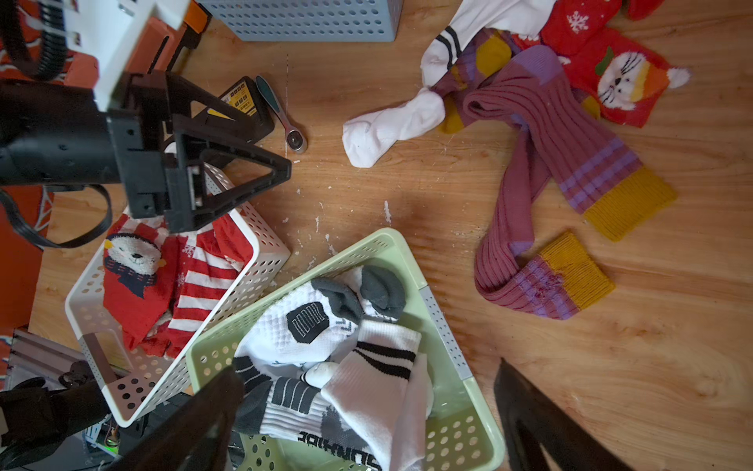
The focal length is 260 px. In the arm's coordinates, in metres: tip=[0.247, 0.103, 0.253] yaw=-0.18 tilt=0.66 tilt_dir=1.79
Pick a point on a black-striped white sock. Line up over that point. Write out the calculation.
Black-striped white sock: at (364, 389)
Where the gripper would land: (426, 302)
Offset right in the picture ~ -0.052 m
Offset up in the picture ~ -0.068 m
Picture right, in the arm's axes = (cos(yaw), sin(yaw)) = (cos(-0.18), sin(-0.18)) = (0.984, -0.179)
Picture up, in the arm's axes = (-sin(yaw), cos(yaw)) = (0.179, 0.984)
Move = offset right * picture right + offset up * picture up = -0.052 * (0.984, -0.179) + (-0.068) * (0.179, 0.984) = (-0.063, -0.058) m
Goal = tip + move = (0.247, 0.103) + (-0.063, -0.058) = (0.184, 0.045) m
Length of the move = sqrt((-0.063)**2 + (-0.058)**2) = 0.086 m
Lined up already (within 0.02 m)? 0.086 >= 0.02, so no
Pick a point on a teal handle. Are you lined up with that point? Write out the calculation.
Teal handle: at (262, 85)
Where the gripper would land: (426, 302)
Offset right in the picture ~ -0.246 m
Offset up in the picture ~ 0.302 m
Picture right, in the arm's axes = (cos(yaw), sin(yaw)) = (cos(-0.18), sin(-0.18)) = (0.984, -0.179)
Picture up, in the arm's axes = (-sin(yaw), cos(yaw)) = (0.179, 0.984)
Move = offset right * picture right + offset up * picture up = -0.246 * (0.984, -0.179) + 0.302 * (0.179, 0.984) = (-0.188, 0.341) m
Goal = tip + move = (0.247, 0.103) + (-0.188, 0.341) = (0.059, 0.444) m
Length of the move = sqrt((-0.188)**2 + 0.341**2) = 0.389 m
Lined up (within 0.02 m)? 0.389 >= 0.02, so no
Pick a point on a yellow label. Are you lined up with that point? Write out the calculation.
Yellow label: at (239, 99)
Where the gripper would land: (426, 302)
Offset right in the picture ~ -0.274 m
Offset up in the picture ~ 0.276 m
Picture right, in the arm's axes = (cos(yaw), sin(yaw)) = (cos(-0.18), sin(-0.18)) = (0.984, -0.179)
Picture up, in the arm's axes = (-sin(yaw), cos(yaw)) = (0.179, 0.984)
Move = offset right * picture right + offset up * picture up = -0.274 * (0.984, -0.179) + 0.276 * (0.179, 0.984) = (-0.220, 0.321) m
Goal = tip + move = (0.247, 0.103) + (-0.220, 0.321) = (0.027, 0.424) m
Length of the move = sqrt((-0.220)**2 + 0.321**2) = 0.389 m
Lined up (within 0.02 m)? 0.389 >= 0.02, so no
